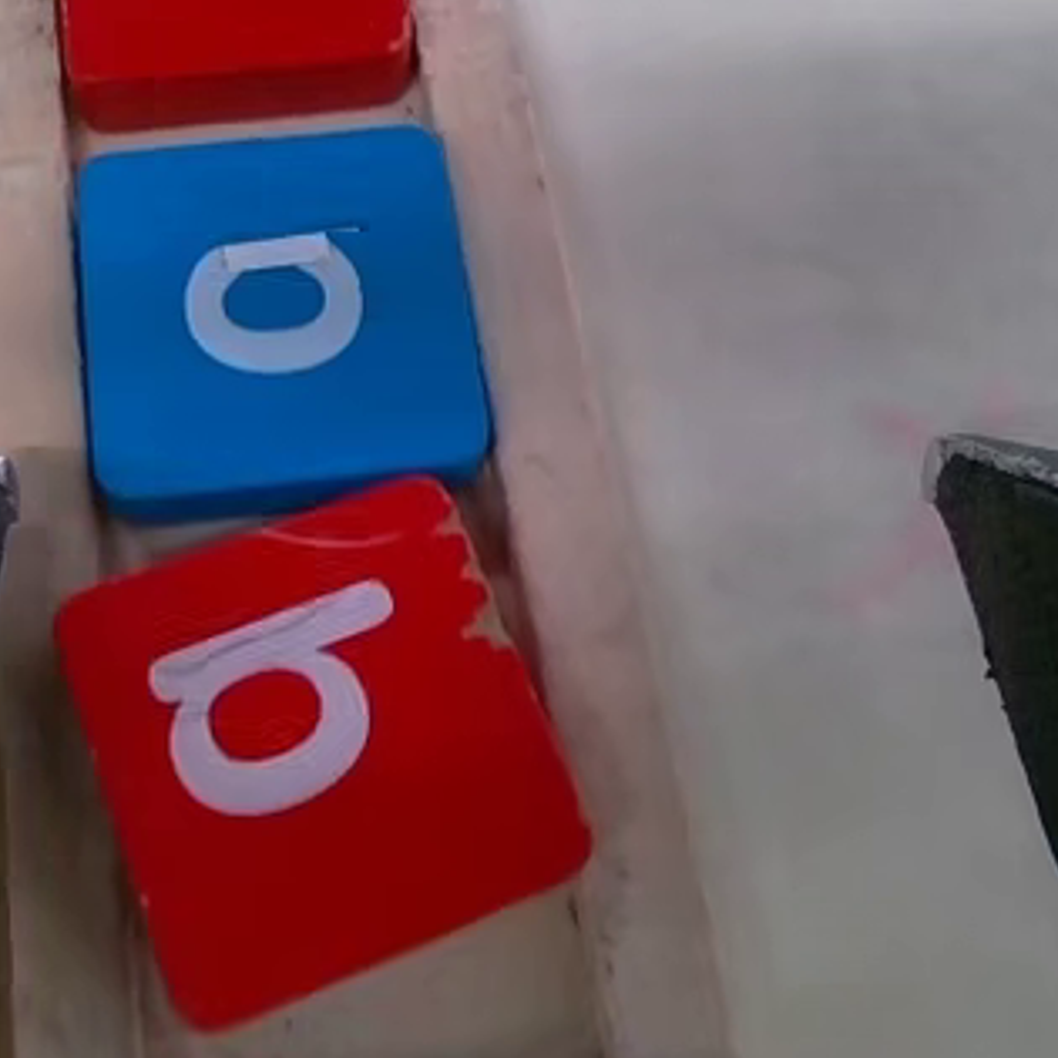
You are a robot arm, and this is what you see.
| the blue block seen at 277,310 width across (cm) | 3.1 |
